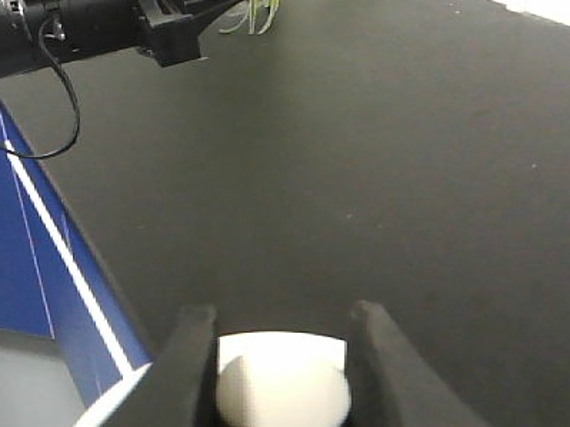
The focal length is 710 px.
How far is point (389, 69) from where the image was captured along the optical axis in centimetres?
88.5

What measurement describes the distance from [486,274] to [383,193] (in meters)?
0.133

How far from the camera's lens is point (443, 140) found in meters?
0.724

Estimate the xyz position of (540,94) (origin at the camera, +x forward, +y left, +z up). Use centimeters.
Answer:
(82.7, -29.8, 13.9)

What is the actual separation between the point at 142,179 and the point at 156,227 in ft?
0.282

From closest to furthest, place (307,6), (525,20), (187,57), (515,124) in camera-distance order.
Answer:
(187,57), (515,124), (525,20), (307,6)

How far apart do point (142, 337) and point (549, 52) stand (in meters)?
0.699

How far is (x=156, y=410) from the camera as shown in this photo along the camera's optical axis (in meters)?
0.086

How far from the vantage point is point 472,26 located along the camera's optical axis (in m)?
1.021

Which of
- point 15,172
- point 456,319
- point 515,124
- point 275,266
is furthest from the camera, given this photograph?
point 15,172

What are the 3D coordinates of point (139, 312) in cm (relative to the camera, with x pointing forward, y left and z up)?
(50.4, 10.3, -7.0)

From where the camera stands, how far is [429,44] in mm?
956

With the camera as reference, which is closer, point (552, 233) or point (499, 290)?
point (499, 290)

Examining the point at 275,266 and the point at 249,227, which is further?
the point at 249,227

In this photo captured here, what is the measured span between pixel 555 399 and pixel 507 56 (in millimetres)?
604

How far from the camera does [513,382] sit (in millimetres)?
447

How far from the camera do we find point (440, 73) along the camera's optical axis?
0.877 m

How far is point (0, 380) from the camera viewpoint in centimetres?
148.2

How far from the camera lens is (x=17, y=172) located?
3.919 ft

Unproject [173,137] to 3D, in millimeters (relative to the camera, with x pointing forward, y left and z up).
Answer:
(734, 116, 79)

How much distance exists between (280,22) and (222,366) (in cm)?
97.8

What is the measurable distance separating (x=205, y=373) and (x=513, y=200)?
57.1 cm

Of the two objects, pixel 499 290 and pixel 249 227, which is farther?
pixel 249 227
